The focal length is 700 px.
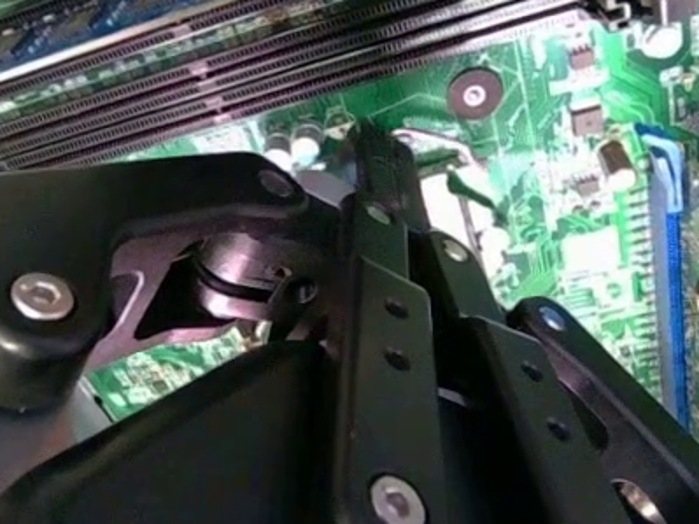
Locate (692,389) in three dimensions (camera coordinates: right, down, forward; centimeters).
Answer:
(9.0, 3.3, 18.8)

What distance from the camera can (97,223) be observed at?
0.085m

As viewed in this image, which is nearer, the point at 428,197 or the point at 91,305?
the point at 91,305

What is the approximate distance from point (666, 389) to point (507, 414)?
13.9 cm

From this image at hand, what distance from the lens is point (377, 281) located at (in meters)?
0.099

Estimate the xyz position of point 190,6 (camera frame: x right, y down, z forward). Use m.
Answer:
(-0.024, -0.038, 0.100)

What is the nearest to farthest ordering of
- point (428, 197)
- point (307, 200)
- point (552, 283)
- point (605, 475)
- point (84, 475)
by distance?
point (84, 475)
point (605, 475)
point (307, 200)
point (428, 197)
point (552, 283)

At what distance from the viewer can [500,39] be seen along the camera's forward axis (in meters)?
0.137

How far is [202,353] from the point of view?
19.8 centimetres

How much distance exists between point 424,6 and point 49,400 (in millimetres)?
98

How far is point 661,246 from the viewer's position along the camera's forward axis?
170 mm

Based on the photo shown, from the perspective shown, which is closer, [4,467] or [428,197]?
[4,467]

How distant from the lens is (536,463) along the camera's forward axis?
80mm

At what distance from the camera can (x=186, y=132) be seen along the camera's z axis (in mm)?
147

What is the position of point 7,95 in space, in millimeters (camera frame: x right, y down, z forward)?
(-72, -35, 140)

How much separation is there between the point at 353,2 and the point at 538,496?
0.097 metres

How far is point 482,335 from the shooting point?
100 millimetres

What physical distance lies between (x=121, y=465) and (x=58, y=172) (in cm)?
4.3

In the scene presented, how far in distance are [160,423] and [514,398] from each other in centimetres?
4.3

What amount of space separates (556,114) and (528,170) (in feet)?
0.050

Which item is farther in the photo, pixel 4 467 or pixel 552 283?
pixel 552 283

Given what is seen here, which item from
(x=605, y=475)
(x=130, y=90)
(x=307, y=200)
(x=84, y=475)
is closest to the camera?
(x=84, y=475)

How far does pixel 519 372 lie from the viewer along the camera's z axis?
0.309ft
